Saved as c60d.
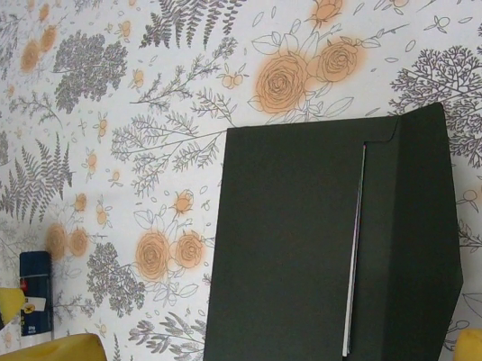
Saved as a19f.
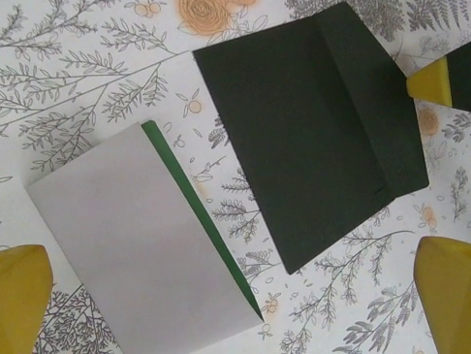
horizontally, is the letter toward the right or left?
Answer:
left
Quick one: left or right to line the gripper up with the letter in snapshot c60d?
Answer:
right
